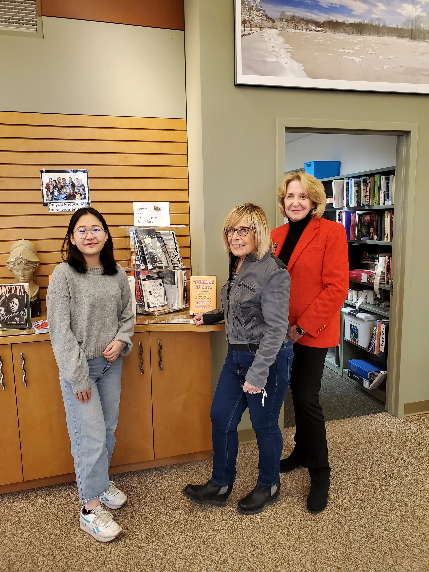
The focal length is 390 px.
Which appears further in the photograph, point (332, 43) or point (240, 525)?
point (332, 43)

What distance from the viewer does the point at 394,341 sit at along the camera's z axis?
3.18 metres

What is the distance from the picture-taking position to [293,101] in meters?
2.69

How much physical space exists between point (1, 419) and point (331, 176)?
158 inches

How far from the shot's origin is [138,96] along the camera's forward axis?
2.86 m

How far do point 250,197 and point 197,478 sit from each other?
1.85m

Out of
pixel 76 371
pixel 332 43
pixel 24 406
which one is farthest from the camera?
pixel 332 43

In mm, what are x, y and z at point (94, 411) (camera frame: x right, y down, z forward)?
(-601, 628, 1969)

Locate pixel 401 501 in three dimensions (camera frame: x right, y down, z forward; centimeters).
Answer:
(106, 122, 222)

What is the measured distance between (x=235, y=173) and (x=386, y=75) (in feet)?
4.34

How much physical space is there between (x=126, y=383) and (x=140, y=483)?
0.63m

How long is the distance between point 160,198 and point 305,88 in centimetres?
127

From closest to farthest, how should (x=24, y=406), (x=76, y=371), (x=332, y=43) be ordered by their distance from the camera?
(x=76, y=371)
(x=24, y=406)
(x=332, y=43)

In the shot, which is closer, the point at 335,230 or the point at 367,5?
the point at 335,230

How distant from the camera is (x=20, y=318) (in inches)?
89.0

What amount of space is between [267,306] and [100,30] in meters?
2.32

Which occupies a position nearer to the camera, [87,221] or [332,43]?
[87,221]

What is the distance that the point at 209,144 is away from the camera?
256 cm

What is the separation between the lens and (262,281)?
6.12 feet

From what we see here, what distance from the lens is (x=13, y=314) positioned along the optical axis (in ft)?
7.40

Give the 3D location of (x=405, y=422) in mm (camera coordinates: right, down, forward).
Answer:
(1525, 1084, 3133)

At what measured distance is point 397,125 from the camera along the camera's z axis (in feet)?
9.55

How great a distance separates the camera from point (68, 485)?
2436 millimetres
